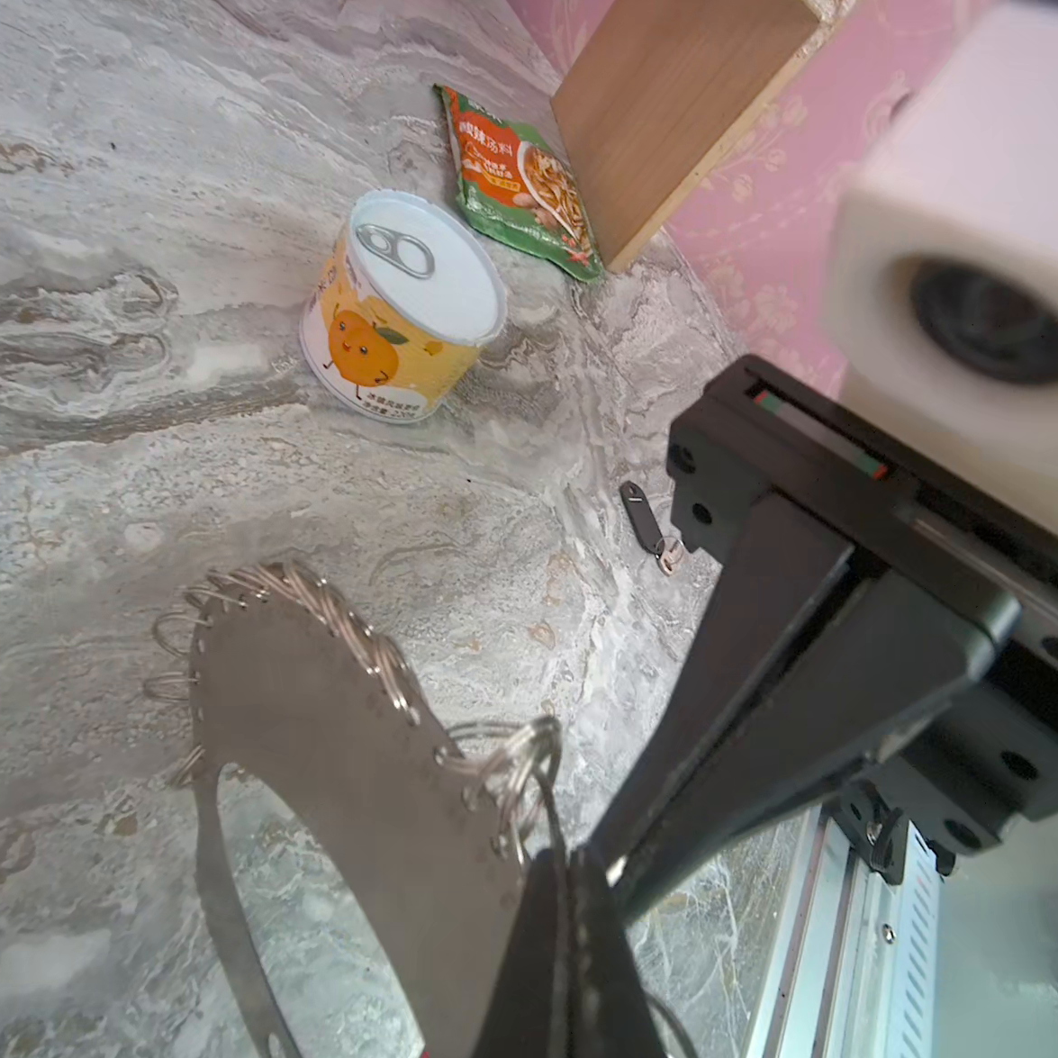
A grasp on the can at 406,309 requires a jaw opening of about 2.8 in.
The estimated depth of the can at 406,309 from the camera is 9.6 in.
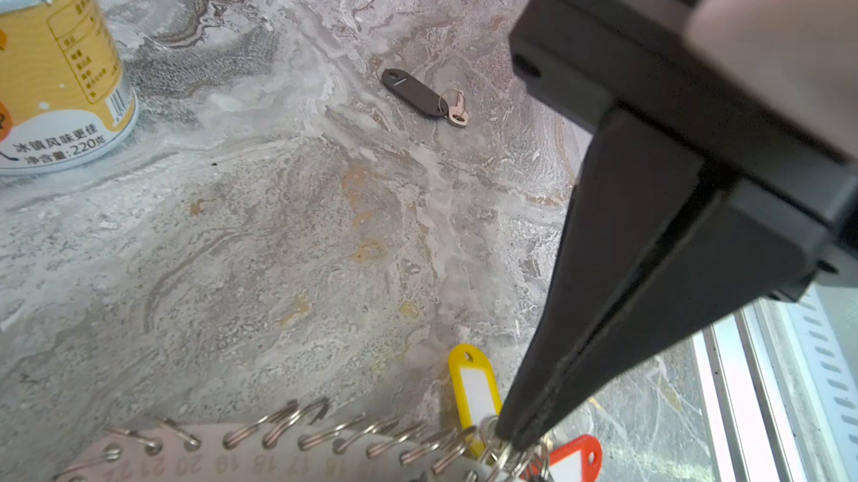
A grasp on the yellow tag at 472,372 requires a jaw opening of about 0.7 in.
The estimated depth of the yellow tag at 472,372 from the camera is 6.3 in.
